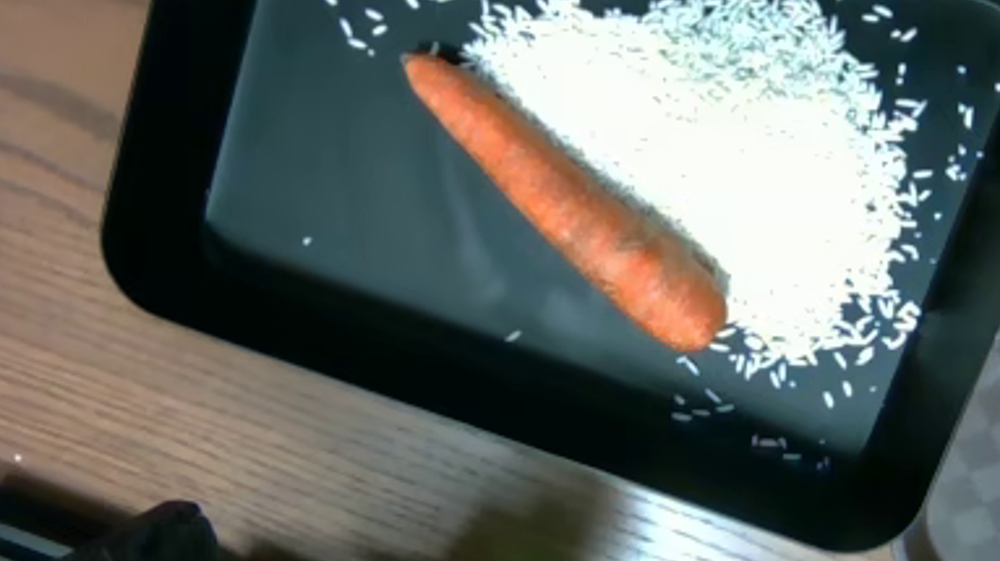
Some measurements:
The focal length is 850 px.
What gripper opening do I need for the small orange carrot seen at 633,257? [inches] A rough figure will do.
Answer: 1 in
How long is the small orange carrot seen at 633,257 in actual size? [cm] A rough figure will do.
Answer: 13 cm
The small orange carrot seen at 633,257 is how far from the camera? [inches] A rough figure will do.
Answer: 11 in
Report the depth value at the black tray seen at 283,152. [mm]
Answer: 298 mm
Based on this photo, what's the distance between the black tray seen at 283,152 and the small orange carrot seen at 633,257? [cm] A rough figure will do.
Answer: 13 cm
